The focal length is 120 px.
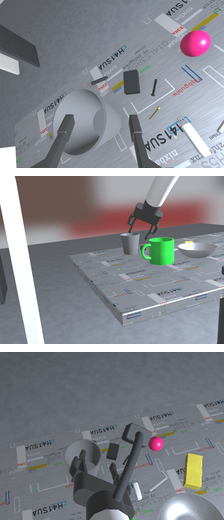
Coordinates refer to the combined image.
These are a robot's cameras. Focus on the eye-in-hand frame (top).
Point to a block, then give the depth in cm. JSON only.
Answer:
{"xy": [131, 82], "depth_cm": 21.5}

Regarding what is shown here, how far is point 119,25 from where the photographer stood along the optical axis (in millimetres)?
1131

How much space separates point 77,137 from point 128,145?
8.6cm

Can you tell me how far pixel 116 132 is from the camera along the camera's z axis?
19.6 cm

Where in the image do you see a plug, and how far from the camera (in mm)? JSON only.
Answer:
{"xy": [98, 80], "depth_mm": 256}

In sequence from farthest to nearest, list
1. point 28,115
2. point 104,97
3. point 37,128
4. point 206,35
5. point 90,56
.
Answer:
point 90,56
point 28,115
point 37,128
point 104,97
point 206,35

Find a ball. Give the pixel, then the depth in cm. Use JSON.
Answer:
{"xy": [195, 43], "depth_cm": 16.9}

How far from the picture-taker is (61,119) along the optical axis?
17.9 cm

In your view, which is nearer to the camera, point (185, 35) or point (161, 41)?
point (185, 35)

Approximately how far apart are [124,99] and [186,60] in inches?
5.02

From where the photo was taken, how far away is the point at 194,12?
0.223 metres

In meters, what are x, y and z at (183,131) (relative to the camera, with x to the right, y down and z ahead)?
(0.101, 0.067, 0.166)

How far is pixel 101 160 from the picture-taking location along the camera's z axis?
20.7 centimetres

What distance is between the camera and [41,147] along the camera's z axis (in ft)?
0.893

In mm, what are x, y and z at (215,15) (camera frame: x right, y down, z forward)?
(180, -118, 206)

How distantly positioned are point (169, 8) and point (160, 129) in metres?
0.242

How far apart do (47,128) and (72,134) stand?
139 millimetres

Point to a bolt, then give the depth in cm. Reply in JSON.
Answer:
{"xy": [154, 112], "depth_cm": 19.3}

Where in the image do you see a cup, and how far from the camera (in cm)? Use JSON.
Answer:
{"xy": [86, 121], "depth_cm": 21.9}

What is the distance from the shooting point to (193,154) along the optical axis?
0.160 metres

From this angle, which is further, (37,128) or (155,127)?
(37,128)

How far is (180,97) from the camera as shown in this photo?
0.616 ft
